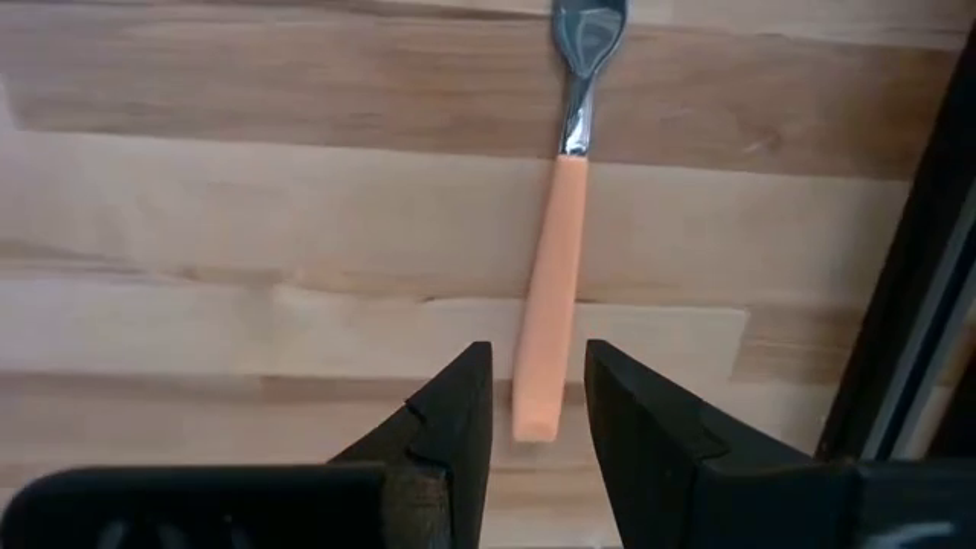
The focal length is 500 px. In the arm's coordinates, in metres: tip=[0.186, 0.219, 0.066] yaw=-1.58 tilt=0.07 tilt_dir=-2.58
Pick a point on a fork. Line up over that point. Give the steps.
Fork: at (552, 261)
Going straight down, the gripper lands at: (517, 239)
Error right in the picture ≈ 0.014 m
Error up in the picture ≈ -0.009 m
Picture right, in the arm's axes = (cos(yaw), sin(yaw)) = (cos(-1.58), sin(-1.58)) = (-0.009, -1.000)
Picture up, in the arm's axes = (-sin(yaw), cos(yaw)) = (1.000, -0.009)
Move = error right · picture right + error up · picture up = 0.014 · (-0.009, -1.000) + (-0.009) · (1.000, -0.009) = (-0.009, -0.014) m
Target = tip + move = (0.186, 0.219) + (-0.009, -0.014) = (0.177, 0.205) m
Distance to move = √((-0.009)² + (-0.014)²) = 0.017 m
Already lined up (within 0.02 m)? 0.017 < 0.02, so yes
